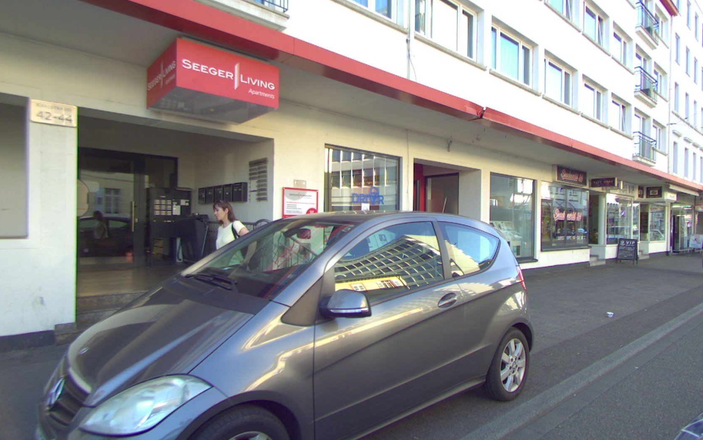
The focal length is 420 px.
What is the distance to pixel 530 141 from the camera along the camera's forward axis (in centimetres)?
1006

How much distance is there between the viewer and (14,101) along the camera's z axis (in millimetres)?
4900

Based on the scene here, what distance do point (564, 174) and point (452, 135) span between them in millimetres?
5876

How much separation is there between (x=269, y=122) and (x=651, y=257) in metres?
19.8

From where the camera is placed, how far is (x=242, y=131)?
6.36 meters

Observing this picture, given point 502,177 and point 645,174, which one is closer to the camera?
point 502,177

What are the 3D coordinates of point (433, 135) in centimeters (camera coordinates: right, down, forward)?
(184, -181, 924)

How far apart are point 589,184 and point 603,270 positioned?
327 centimetres

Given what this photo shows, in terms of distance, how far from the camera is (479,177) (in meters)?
10.6

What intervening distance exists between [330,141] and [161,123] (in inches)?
108

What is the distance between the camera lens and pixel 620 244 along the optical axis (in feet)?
56.2

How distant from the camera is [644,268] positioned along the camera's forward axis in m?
14.2

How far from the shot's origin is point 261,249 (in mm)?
2963

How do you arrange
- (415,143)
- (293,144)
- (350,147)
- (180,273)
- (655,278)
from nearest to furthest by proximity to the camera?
(180,273)
(293,144)
(350,147)
(415,143)
(655,278)

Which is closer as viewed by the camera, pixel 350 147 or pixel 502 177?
pixel 350 147

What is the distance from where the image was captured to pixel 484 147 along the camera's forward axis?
34.7 ft

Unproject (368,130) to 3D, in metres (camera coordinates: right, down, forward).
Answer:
(0.34, -1.65, 7.99)

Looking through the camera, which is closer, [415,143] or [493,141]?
[415,143]

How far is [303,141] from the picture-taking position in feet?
23.0

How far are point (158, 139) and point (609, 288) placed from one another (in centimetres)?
1086

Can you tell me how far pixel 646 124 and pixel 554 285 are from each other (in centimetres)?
1542

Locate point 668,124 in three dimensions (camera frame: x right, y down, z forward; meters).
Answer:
(17.15, -4.95, 22.15)

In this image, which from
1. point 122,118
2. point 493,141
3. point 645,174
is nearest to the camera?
point 122,118
